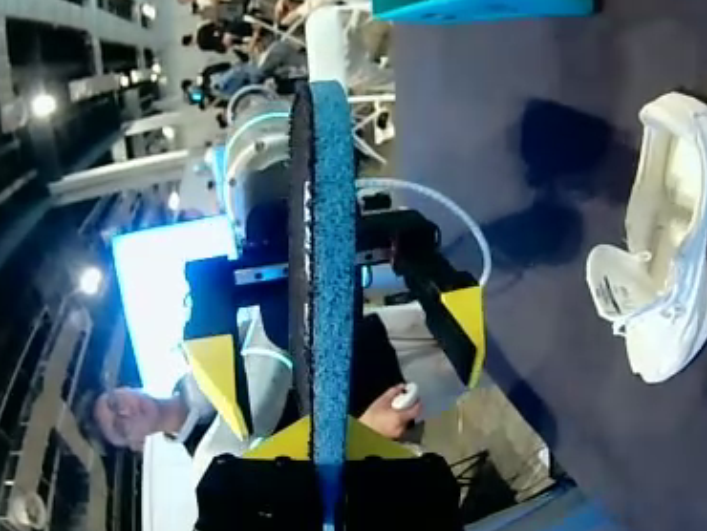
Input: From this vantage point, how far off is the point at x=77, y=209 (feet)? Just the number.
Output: 19.0
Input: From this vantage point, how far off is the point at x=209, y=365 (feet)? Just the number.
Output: 0.5
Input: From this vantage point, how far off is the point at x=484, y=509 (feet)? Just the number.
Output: 6.7
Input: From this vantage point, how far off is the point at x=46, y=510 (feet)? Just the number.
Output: 10.9
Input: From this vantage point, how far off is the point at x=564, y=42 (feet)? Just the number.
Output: 1.3
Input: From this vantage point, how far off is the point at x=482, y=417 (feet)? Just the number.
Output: 7.3
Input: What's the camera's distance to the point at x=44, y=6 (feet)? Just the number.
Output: 13.6
